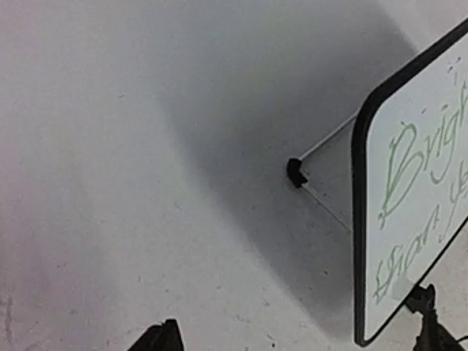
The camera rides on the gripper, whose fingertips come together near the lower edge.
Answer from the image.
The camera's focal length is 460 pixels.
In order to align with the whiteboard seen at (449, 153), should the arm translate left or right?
right
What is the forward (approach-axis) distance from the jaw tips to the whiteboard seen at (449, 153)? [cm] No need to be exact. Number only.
20
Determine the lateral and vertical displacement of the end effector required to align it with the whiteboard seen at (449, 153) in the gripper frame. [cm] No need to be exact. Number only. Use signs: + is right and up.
10, -7
